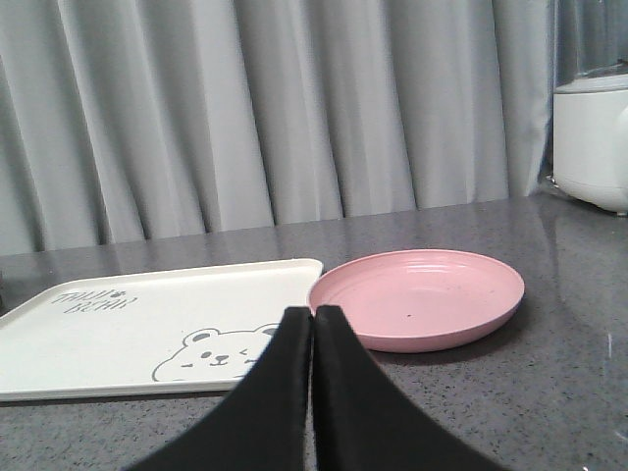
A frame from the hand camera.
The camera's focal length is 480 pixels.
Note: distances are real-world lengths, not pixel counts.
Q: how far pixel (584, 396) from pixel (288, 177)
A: Around 25 in, point to point.
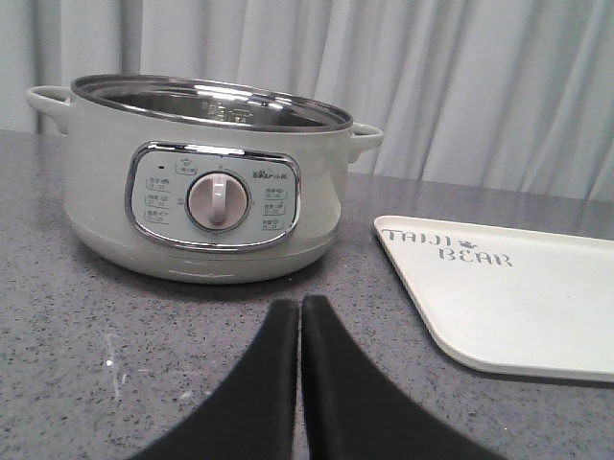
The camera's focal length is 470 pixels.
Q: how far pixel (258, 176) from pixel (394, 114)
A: Around 19 in, point to point.
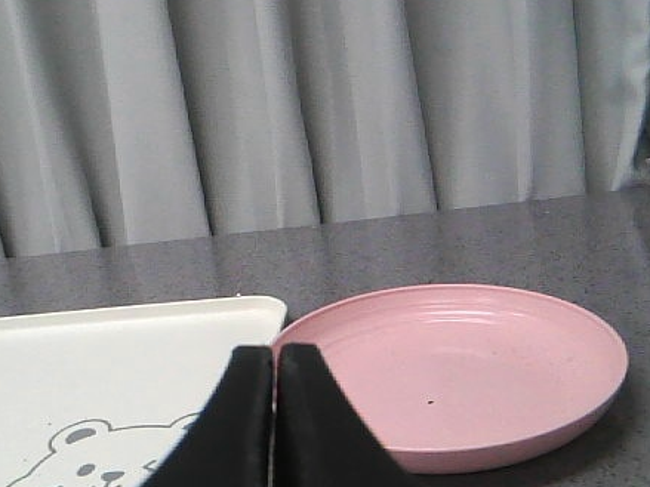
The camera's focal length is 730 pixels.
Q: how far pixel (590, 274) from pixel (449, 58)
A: Around 12 in, point to point.
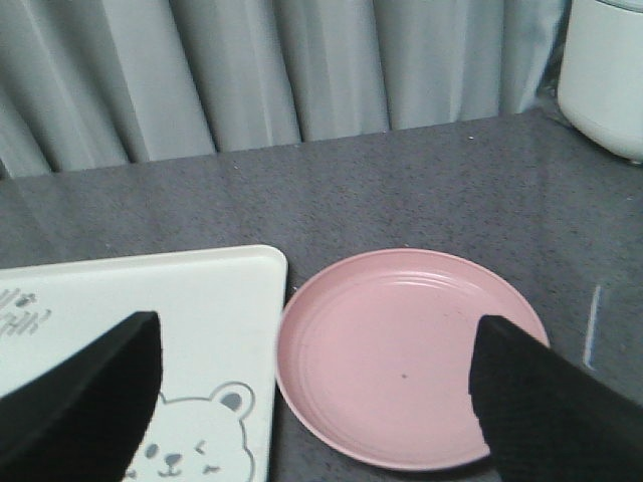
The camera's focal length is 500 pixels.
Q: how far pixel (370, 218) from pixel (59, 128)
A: Around 19 in, point to point.
